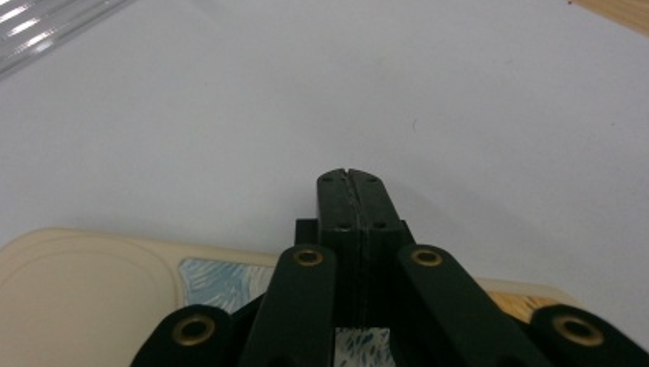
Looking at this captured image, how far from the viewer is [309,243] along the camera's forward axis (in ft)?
0.26

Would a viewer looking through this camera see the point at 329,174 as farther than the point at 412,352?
Yes

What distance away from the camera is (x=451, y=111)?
5.68 inches

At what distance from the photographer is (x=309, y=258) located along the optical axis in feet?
0.23

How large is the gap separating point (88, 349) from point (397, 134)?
0.12 m

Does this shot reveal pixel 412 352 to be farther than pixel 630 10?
No

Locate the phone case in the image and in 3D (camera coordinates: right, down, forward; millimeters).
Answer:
(73,285), at (-74, 30, 104)

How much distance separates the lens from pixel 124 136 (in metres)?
0.13

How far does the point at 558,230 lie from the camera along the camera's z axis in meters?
0.12

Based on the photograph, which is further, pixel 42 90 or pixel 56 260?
pixel 42 90

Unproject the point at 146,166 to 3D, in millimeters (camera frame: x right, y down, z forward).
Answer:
(-62, -6, 124)

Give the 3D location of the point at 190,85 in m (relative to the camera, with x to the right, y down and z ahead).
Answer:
(-0.054, -0.039, 0.141)

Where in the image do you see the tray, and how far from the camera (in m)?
(18, 20), 0.146 m

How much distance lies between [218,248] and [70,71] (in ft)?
0.33

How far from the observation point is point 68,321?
0.328ft

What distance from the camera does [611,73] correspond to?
0.524ft

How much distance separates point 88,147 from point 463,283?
0.13 metres

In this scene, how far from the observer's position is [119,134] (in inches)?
5.06

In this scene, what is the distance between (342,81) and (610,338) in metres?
0.12
